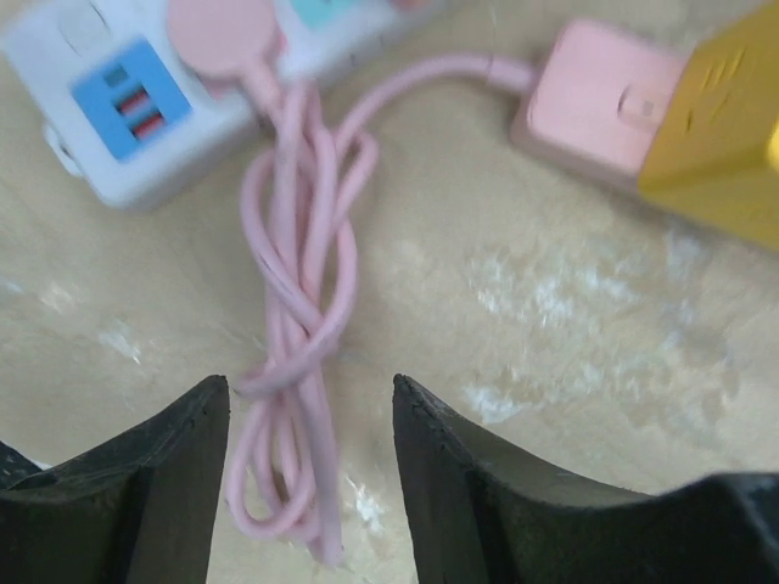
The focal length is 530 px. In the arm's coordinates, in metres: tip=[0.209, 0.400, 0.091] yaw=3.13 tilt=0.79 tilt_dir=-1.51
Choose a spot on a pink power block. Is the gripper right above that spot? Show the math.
Pink power block: pixel (592, 114)
Going straight down, the gripper lands at: (316, 376)
Error right in the picture ~ 0.098 m
Error up in the picture ~ 0.091 m
Picture right, in the arm's axes = (cos(yaw), sin(yaw)) = (cos(3.13), sin(3.13)) = (-1.000, 0.012)
Picture up, in the arm's axes = (-sin(yaw), cos(yaw)) = (-0.012, -1.000)
Move = error right * picture right + error up * picture up = 0.098 * (-1.000, 0.012) + 0.091 * (-0.012, -1.000) = (-0.099, -0.090) m
New position = tip + move = (0.209, 0.400) + (-0.099, -0.090) = (0.110, 0.310) m
Distance to move = sqrt((-0.099)**2 + (-0.090)**2) = 0.134 m
Lined up (within 0.02 m)? 0.134 >= 0.02, so no
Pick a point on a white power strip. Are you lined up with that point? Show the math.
White power strip: pixel (144, 127)
Going straight down, the gripper lands at: (316, 376)
Error right in the picture ~ -0.063 m
Error up in the picture ~ 0.087 m
Picture right, in the arm's axes = (cos(yaw), sin(yaw)) = (cos(3.13), sin(3.13)) = (-1.000, 0.012)
Picture up, in the arm's axes = (-sin(yaw), cos(yaw)) = (-0.012, -1.000)
Move = error right * picture right + error up * picture up = -0.063 * (-1.000, 0.012) + 0.087 * (-0.012, -1.000) = (0.062, -0.088) m
New position = tip + move = (0.209, 0.400) + (0.062, -0.088) = (0.271, 0.312) m
Distance to move = sqrt(0.062**2 + (-0.088)**2) = 0.108 m
Lined up (within 0.02 m)? 0.108 >= 0.02, so no
